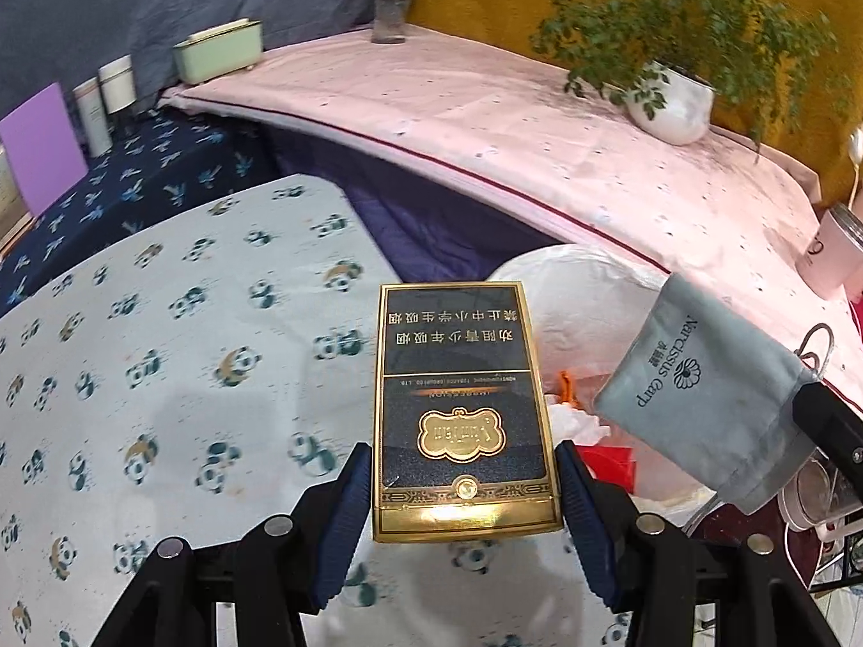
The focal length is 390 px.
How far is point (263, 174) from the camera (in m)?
0.69
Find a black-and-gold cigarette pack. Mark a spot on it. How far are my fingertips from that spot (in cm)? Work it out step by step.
Where the fingertips would meet: at (461, 447), depth ≈ 13.1 cm
Black-and-gold cigarette pack: at (462, 459), depth ≈ 11.2 cm
Ahead = object depth - fingertip depth = 11.2 - 13.1 = -1.9 cm
Right of the fingertips ≈ 0.0 cm
Down from the fingertips ≈ -0.1 cm
Total distance = sqrt(ahead^2 + right^2 + down^2) = sqrt((-1.9)^2 + 0.0^2 + (-0.1)^2) = 1.9 cm
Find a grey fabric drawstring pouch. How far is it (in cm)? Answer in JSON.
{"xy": [704, 384], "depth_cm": 14.0}
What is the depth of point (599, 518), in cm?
8.0
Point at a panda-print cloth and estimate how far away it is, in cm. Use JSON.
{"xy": [206, 384], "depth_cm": 23.7}
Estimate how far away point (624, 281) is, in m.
0.36
